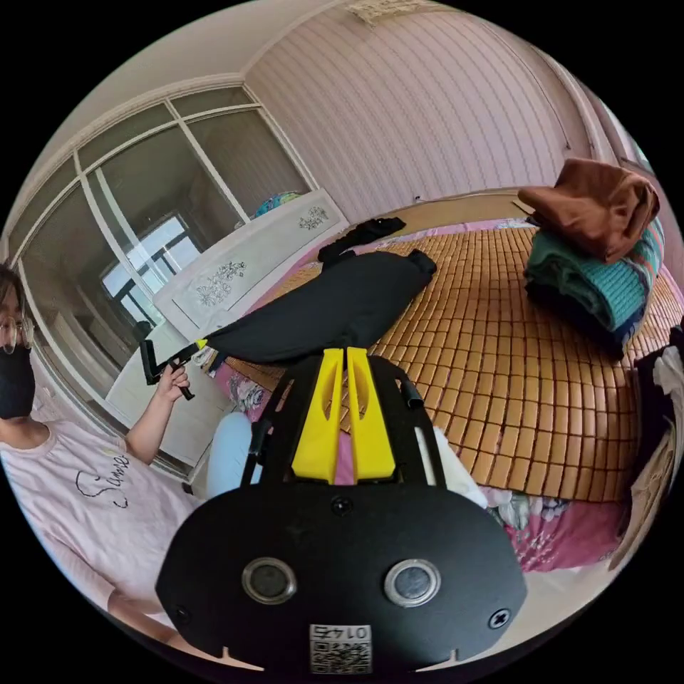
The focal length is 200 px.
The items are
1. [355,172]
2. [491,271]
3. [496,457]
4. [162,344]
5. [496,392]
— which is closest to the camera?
[496,457]

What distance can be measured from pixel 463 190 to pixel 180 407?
117.62 inches

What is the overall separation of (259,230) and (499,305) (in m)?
1.838

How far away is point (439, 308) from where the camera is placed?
1.492ft

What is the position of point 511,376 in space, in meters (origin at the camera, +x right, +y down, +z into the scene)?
(0.274, 0.044, 0.257)

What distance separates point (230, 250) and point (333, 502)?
1813 mm

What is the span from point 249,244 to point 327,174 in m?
1.258

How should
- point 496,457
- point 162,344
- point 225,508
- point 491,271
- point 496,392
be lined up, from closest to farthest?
point 225,508
point 496,457
point 496,392
point 491,271
point 162,344

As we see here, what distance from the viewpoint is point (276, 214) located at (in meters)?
1.581

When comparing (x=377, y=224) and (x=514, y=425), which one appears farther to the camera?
(x=377, y=224)

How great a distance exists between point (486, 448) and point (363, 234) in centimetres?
138.3

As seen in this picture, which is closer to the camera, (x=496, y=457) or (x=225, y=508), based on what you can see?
(x=225, y=508)

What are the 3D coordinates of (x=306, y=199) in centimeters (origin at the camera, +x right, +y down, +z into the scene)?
(-39.1, -158.8, 177.3)

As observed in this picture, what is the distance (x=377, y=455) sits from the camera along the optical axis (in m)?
0.062

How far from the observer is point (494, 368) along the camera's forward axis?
0.933ft

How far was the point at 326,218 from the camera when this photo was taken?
1950mm

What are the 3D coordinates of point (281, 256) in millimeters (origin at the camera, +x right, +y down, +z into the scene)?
(-565, -842, 1655)

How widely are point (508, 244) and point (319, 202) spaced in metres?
2.046

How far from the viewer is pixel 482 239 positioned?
1.934 ft

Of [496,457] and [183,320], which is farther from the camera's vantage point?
[183,320]

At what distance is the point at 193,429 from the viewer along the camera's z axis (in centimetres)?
127.9

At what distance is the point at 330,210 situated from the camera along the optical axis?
1.977 meters

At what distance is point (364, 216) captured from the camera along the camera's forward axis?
1.993 m
